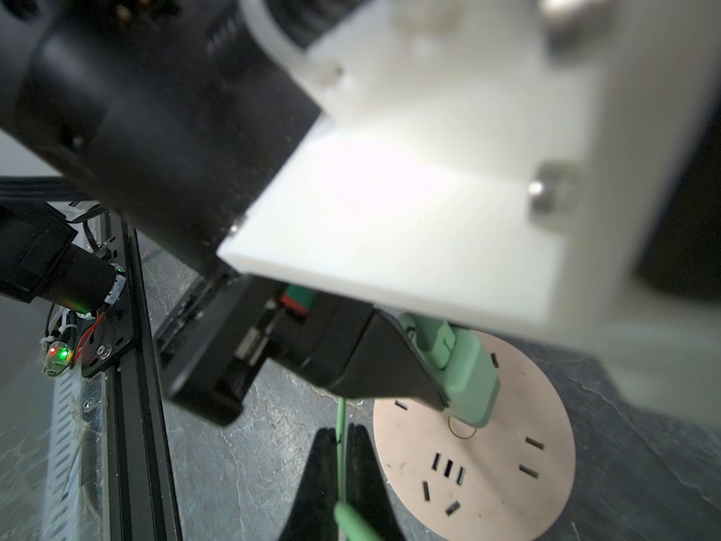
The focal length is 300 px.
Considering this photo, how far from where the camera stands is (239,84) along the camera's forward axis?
0.055 metres

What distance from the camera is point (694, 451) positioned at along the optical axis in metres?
0.162

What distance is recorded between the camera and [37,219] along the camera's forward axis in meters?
0.273

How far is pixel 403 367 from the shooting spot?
85mm

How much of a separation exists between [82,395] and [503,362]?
0.403m

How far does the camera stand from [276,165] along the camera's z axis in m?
0.061

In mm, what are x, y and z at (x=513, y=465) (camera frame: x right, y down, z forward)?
(75, 90, 156)

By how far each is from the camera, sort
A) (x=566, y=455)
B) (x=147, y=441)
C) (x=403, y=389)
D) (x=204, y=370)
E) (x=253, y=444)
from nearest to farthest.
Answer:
1. (x=204, y=370)
2. (x=403, y=389)
3. (x=566, y=455)
4. (x=253, y=444)
5. (x=147, y=441)

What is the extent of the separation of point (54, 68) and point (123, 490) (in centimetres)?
31.8

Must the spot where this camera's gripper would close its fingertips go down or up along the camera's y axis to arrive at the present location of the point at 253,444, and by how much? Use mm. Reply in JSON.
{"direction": "down", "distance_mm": 76}

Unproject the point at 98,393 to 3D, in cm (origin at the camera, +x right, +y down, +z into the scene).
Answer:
(-27.1, 11.9, 29.5)

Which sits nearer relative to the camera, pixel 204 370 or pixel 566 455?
pixel 204 370

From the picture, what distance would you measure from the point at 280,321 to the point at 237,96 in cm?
4.1

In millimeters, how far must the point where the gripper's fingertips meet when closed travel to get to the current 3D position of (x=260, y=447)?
167

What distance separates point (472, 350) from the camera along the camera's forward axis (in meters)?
0.120

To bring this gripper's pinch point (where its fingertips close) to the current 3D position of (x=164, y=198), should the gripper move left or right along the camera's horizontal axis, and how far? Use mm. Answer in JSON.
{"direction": "left", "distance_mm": 31}

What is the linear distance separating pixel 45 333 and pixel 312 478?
50.5 centimetres

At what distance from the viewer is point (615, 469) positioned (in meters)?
0.167

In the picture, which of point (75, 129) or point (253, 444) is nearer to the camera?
point (75, 129)

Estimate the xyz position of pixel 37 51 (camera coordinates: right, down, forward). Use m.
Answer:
(-0.051, -0.033, 0.044)

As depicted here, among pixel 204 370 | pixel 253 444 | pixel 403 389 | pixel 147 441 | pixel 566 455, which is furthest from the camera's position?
pixel 147 441

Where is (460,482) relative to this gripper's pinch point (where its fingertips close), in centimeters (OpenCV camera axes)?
(5.8, 5.1, 6.4)

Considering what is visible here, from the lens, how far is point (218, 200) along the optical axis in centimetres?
5.9

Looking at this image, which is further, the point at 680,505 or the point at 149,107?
the point at 680,505

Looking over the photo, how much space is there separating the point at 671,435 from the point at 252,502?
0.251 meters

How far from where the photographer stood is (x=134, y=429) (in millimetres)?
265

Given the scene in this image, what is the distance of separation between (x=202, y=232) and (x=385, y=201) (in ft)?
0.133
